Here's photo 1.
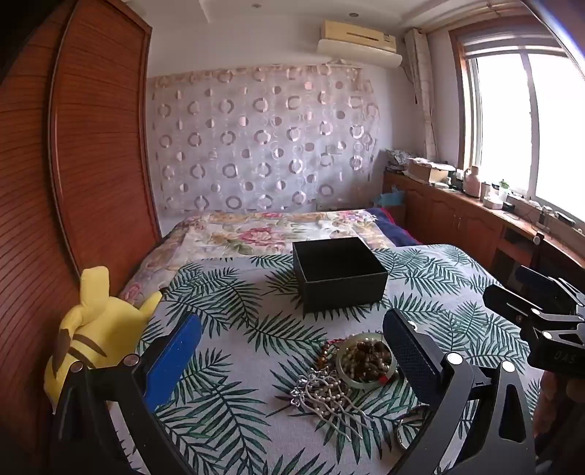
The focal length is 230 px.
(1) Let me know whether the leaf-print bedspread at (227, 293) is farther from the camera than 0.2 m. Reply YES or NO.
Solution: YES
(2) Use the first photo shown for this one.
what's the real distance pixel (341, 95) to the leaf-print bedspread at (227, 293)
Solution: 2.21 m
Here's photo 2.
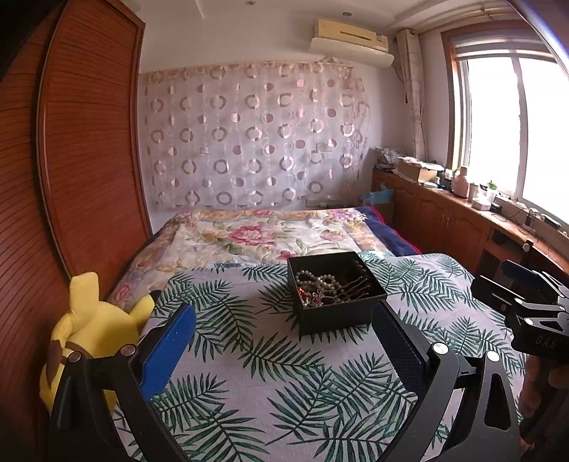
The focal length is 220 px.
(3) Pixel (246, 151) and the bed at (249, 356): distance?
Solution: 1.99 m
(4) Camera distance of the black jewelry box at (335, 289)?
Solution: 0.36 m
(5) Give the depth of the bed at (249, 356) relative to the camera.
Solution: 0.26 m
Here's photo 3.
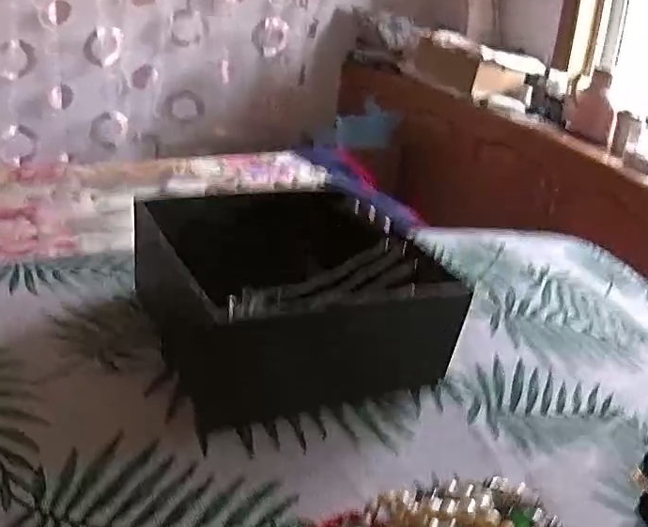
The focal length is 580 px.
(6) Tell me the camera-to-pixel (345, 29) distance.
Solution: 2.28 m
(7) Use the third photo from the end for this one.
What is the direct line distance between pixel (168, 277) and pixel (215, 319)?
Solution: 0.60 m
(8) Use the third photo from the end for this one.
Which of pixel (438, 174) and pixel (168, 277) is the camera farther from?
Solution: Pixel (438, 174)
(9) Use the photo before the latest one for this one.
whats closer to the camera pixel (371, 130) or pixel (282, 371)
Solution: Pixel (282, 371)
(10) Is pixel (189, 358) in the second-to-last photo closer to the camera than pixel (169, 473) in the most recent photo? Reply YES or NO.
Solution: NO
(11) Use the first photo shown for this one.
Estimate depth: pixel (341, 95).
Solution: 1.80 m
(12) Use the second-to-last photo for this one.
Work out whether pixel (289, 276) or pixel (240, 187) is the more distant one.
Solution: Pixel (240, 187)
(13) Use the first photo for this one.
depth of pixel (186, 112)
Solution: 1.68 m
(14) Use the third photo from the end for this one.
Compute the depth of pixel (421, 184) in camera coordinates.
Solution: 1.63 m
